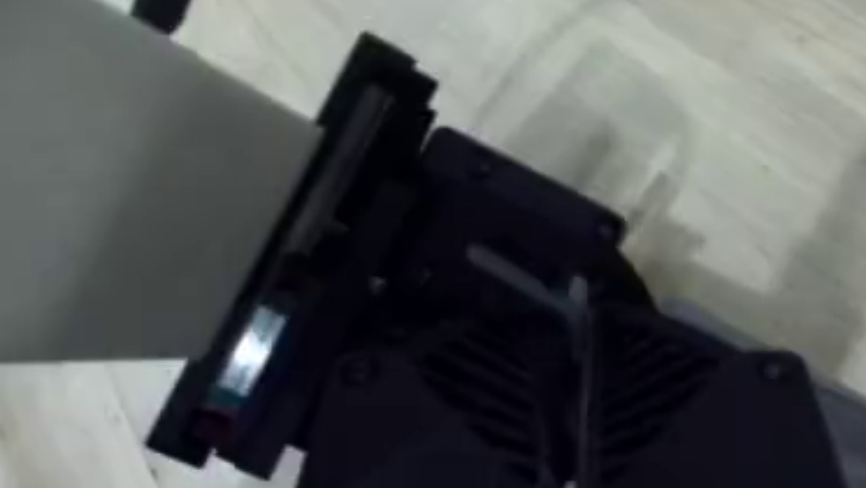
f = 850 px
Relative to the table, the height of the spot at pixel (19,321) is 221 millimeters.
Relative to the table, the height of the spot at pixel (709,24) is 0 millimeters.
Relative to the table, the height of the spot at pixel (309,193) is 165 millimeters.
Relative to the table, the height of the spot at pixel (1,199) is 235 millimeters.
